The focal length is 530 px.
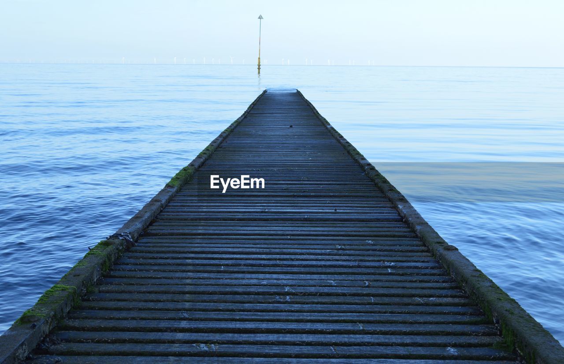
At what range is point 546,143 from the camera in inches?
1033

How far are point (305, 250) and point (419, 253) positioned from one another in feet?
4.01

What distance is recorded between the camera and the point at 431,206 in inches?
535

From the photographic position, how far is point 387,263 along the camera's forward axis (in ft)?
18.0

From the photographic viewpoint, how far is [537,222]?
473 inches

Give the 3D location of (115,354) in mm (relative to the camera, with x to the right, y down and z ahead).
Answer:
(-1158, 1203, 3715)

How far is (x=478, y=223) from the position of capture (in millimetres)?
11961

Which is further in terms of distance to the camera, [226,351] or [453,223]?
[453,223]

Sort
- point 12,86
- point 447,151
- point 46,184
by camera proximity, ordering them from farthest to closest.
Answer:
point 12,86 > point 447,151 > point 46,184

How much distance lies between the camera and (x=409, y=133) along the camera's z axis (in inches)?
1176

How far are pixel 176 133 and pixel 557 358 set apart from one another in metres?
27.6

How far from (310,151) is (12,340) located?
950 cm

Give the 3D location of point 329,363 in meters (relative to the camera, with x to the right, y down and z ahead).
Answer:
(0.32, 1.24, 3.65)

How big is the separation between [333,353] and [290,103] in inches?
939

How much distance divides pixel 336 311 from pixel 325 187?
14.9ft

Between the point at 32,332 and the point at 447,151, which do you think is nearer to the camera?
the point at 32,332

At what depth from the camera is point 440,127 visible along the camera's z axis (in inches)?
1287

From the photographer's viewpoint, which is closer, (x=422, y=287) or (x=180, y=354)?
(x=180, y=354)

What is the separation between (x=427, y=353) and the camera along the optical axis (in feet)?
12.4

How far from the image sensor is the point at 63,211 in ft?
40.9

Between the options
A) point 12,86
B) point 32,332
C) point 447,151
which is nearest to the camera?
point 32,332

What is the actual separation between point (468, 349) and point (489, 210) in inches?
395

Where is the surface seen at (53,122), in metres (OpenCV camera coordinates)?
(-13.74, -3.57, 32.03)
